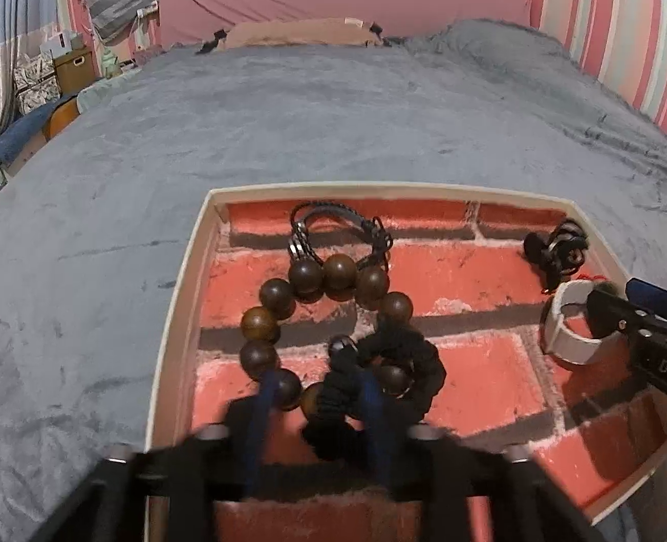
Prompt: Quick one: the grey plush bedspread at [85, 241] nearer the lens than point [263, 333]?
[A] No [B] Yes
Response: [A]

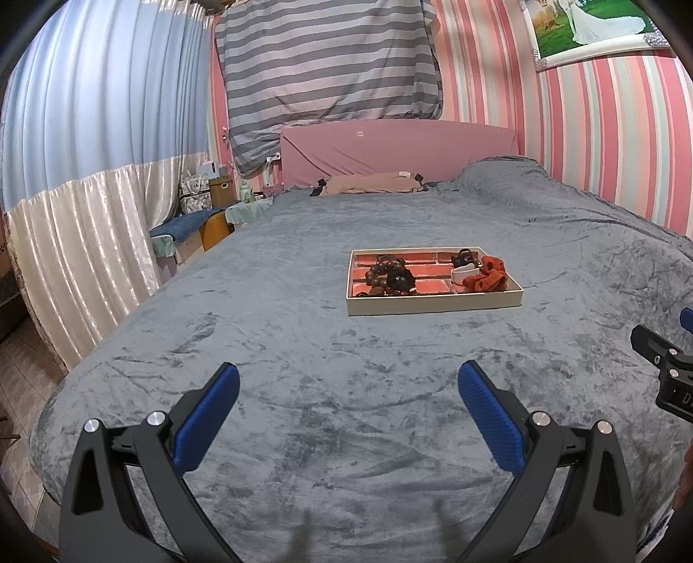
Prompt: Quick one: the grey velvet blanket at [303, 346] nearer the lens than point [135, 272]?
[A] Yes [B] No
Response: [A]

